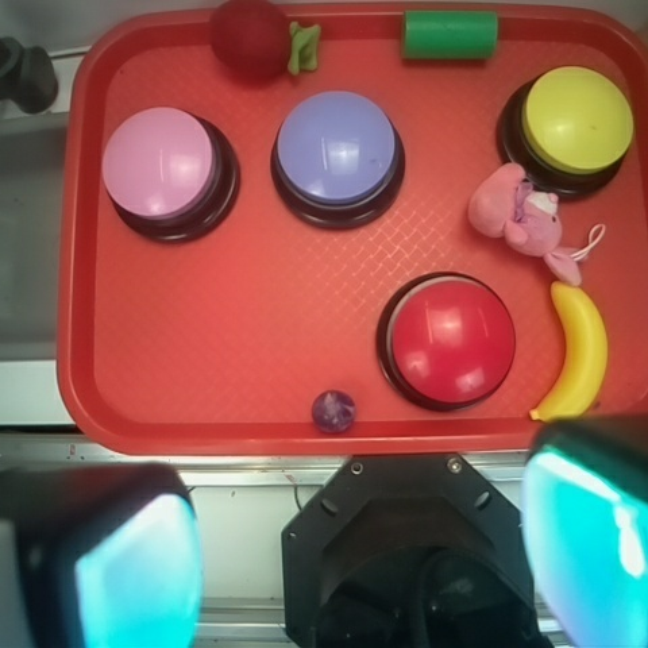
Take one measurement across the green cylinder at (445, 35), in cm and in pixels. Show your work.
Real span ≈ 6.1 cm
Opposite edges: (404, 35), (497, 35)
Apparent span = 497 - 404 = 93 px
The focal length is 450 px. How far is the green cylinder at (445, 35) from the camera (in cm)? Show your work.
Distance from the camera = focal length * real span / apparent span = 450 * 6.1 / 93 = 29.5 cm
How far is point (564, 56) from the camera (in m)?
0.310
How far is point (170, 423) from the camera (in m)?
0.289
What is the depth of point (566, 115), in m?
0.266
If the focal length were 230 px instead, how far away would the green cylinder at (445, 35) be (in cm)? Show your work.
Distance from the camera = focal length * real span / apparent span = 230 * 6.1 / 93 = 15.1 cm
